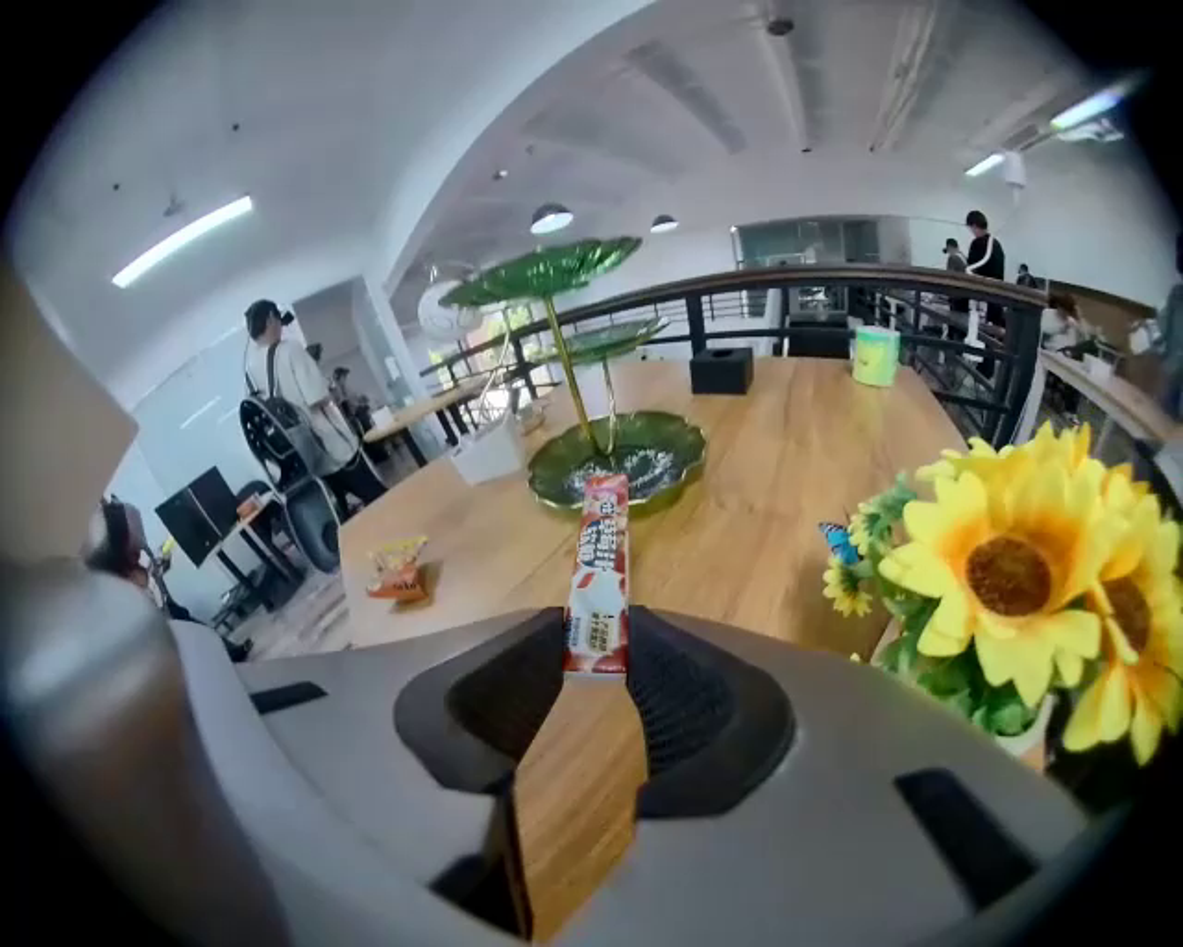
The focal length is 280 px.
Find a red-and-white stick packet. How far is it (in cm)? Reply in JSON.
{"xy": [597, 607], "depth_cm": 10.9}
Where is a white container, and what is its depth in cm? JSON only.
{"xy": [494, 452], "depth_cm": 46.6}
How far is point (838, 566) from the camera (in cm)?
12.3
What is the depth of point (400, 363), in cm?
291.9
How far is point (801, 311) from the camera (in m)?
4.176
